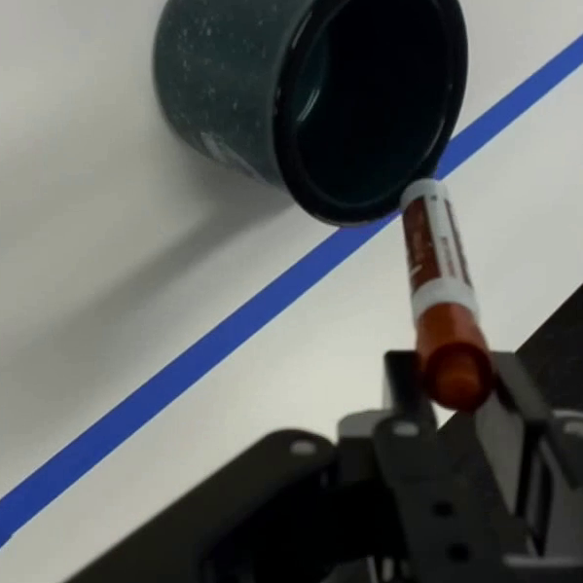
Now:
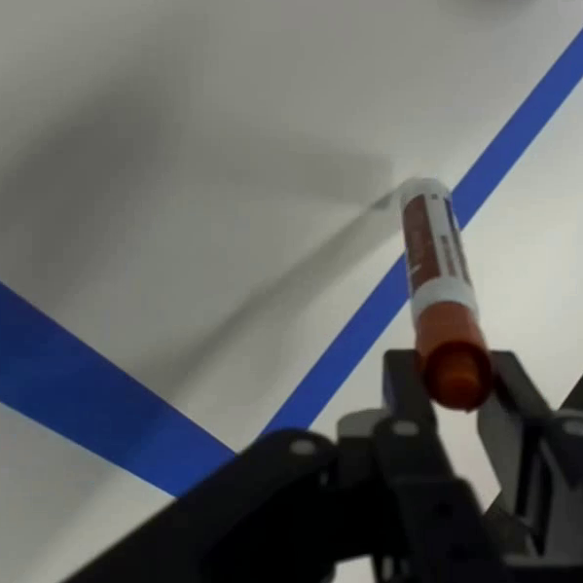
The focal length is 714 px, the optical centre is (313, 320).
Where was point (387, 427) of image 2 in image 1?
on the gripper
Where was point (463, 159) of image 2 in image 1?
[206, 326]
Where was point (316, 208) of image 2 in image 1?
[69, 343]
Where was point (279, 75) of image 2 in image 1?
[39, 255]
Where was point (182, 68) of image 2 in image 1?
out of view
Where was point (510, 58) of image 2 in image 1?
[245, 263]
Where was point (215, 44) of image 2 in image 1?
out of view
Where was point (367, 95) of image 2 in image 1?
[114, 275]
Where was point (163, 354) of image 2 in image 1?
out of view
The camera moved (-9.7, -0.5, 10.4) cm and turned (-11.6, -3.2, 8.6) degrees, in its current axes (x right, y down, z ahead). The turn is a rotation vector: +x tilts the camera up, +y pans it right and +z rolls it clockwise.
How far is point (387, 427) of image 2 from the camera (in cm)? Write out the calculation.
Same point in image 1: it moves with the camera, so can't triangulate
Estimated depth ≈ 12.8 cm
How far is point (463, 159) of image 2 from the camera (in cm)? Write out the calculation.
Same point in image 1: (206, 326)
Lens distortion: small
Without the rotation = (206, 326) rotated by (11.6, 3.2, -8.6) degrees = (236, 194)
Disparity in x = 236 − 463 = -227 px
Pixels from centre = 236 − 313 = -77 px
Depth = (focal length × move right − pixels from centre × move ahead) / disparity = (714 × (-9.7) − (-77) × 10.4) / (-227) = (-6925.8 − (-800.8)) / (-227) = -6125 / (-227) = 27.0 cm
